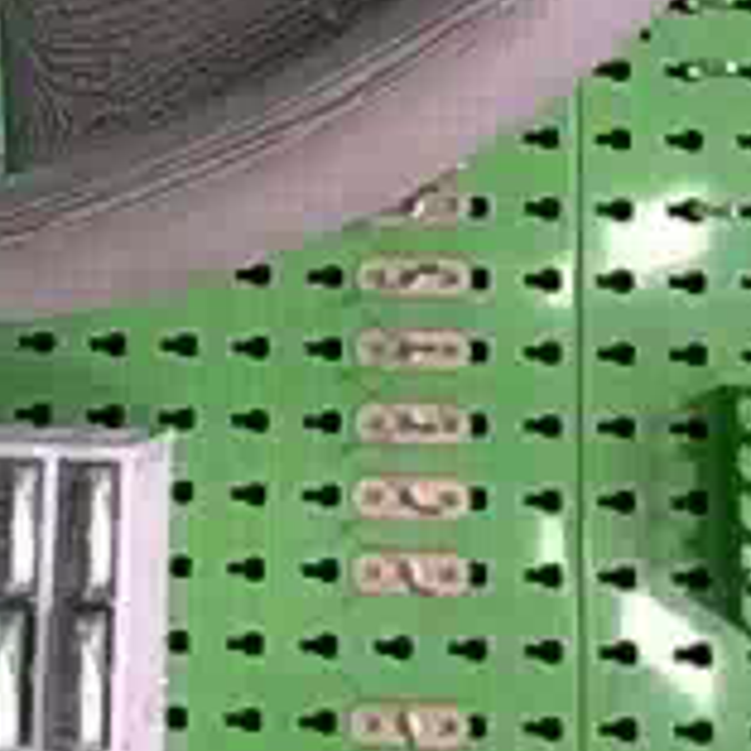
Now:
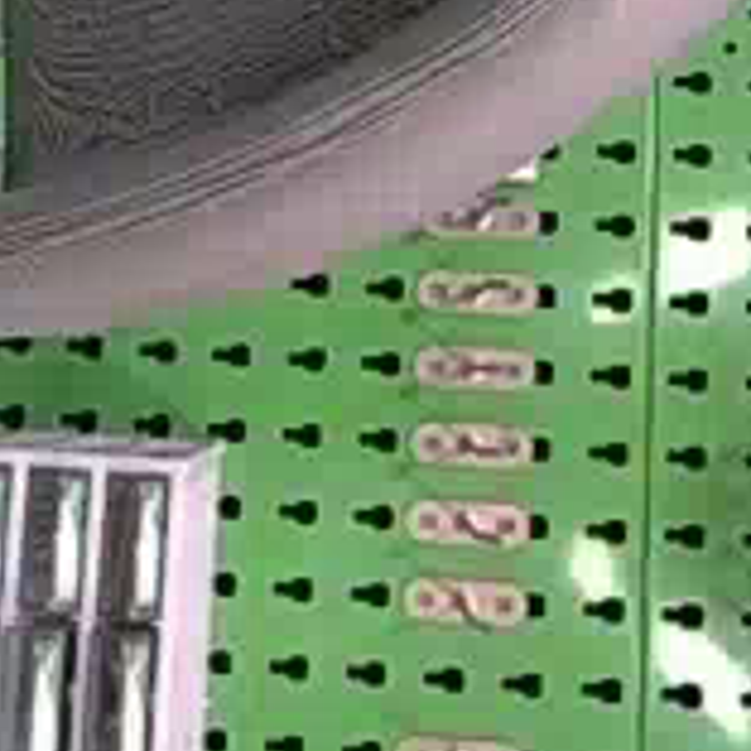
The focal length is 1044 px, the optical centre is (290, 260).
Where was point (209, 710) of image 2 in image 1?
[168, 687]
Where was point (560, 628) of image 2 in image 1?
[502, 593]
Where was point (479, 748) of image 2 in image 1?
[428, 712]
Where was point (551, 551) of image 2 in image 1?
[491, 521]
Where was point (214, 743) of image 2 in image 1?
[175, 720]
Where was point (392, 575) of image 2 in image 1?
[340, 550]
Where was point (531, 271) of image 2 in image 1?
[464, 256]
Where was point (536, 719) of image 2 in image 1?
[482, 681]
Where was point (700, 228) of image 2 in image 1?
[623, 209]
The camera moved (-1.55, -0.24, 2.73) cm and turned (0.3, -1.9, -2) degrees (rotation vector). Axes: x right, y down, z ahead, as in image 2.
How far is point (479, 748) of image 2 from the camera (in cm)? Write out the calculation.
In image 1: (428, 712)
Lens distortion: small
Without the rotation = (428, 712) rotated by (-0.3, 1.9, 2) degrees = (448, 726)
Parallax in x = 448 − 479 = -31 px
Pixels from centre = 448 − 290 = 158 px
Depth = (focal length × move right − pixels from centre × move ahead) ÷ parallax = (1044 × (-1.55) − 158 × 2.73) ÷ (-31) = (-1618.2 − 431.34) ÷ (-31) = -2049.54 ÷ (-31) = 66.1 cm
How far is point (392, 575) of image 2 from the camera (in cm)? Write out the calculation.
In image 1: (340, 550)
Lens distortion: small
Without the rotation = (340, 550) rotated by (-0.3, 1.9, 2) degrees = (365, 559)
Parallax in x = 365 − 392 = -27 px
Pixels from centre = 365 − 290 = 75 px
Depth = (focal length × move right − pixels from centre × move ahead) ÷ parallax = (1044 × (-1.55) − 75 × 2.73) ÷ (-27) = (-1618.2 − 204.75) ÷ (-27) = -1822.95 ÷ (-27) = 67.5 cm
